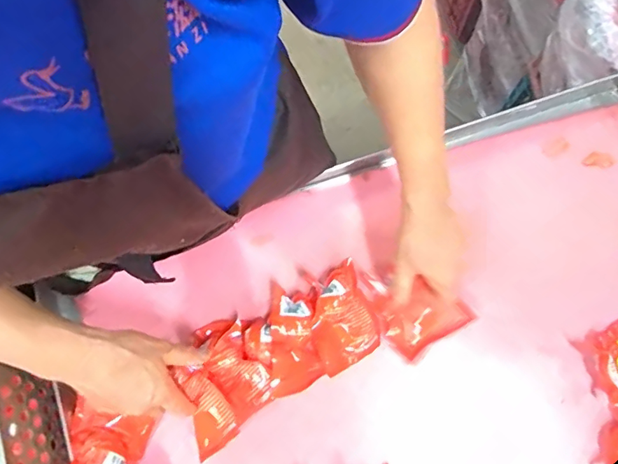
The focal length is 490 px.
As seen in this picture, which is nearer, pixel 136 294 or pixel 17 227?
pixel 17 227

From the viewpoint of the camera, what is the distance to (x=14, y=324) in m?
0.412

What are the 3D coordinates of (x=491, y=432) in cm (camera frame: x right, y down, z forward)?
(22.1, 24.2, 58.0)

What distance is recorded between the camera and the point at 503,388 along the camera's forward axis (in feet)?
1.933

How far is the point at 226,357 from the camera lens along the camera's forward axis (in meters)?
0.560

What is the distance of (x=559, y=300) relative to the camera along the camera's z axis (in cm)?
59.5

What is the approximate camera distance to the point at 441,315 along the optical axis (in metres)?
0.560

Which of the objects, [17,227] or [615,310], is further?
[615,310]

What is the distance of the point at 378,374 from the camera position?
24.24 inches

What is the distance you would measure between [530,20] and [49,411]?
1.143 metres

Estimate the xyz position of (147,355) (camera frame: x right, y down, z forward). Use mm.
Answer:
(-153, 118, 474)

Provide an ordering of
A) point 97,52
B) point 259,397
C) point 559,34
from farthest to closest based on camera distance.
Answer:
point 559,34 → point 259,397 → point 97,52

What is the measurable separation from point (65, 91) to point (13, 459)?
49.9 centimetres

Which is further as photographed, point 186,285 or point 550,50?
point 550,50

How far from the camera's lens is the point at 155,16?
17.8cm

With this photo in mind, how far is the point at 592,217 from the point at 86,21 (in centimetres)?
62.0

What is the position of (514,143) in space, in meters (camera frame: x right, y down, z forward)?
(0.275, -0.118, 0.639)

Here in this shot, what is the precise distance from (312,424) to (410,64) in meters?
0.427

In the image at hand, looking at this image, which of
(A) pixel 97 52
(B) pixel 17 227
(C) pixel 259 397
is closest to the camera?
(A) pixel 97 52

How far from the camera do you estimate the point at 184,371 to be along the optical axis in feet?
1.770

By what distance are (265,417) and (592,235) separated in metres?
0.468

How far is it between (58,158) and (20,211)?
0.040 meters

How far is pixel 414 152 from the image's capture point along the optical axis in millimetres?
435
